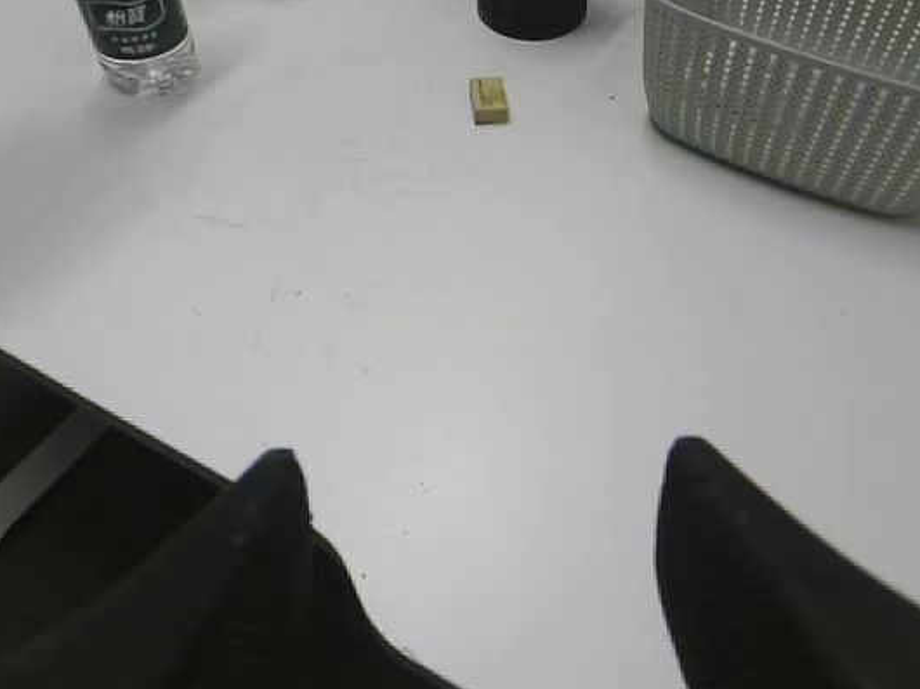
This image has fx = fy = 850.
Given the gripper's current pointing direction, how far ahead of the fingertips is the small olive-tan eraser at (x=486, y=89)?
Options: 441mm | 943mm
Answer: 441mm
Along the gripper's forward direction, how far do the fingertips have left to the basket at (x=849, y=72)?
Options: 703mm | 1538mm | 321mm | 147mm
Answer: 321mm
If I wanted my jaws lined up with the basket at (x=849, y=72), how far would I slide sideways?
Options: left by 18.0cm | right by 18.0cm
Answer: right by 18.0cm
